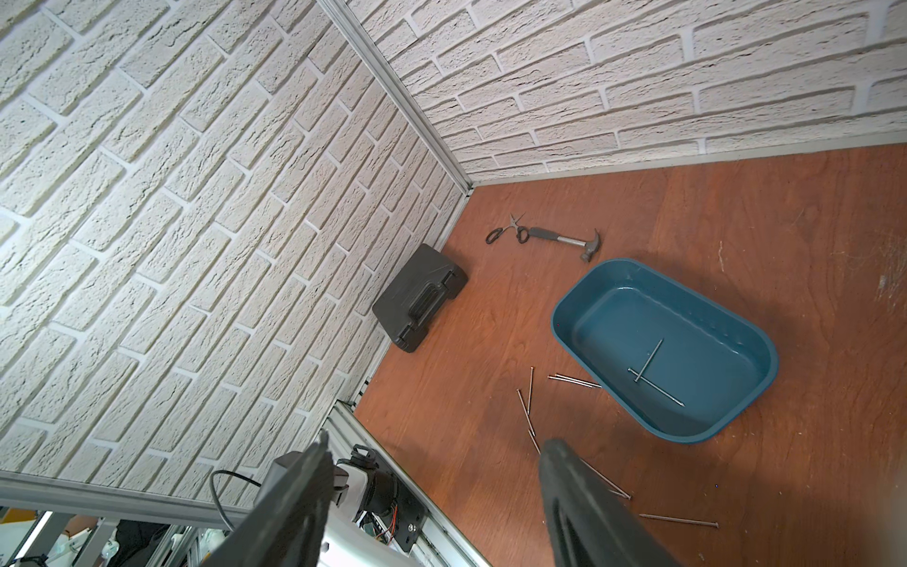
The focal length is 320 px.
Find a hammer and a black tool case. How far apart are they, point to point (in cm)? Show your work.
Hammer: at (590, 246), depth ≈ 60.6 cm
Black tool case: at (430, 280), depth ≈ 80.5 cm
Gap in the image plane ≈ 31.8 cm
Depth gap = 80.5 - 60.6 = 19.9 cm
Total distance = √(gap in the image plane² + depth gap²) = √(31.8² + 19.9²) = 37.5 cm
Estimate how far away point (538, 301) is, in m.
0.630
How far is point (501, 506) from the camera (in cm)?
48.7
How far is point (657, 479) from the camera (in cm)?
39.2
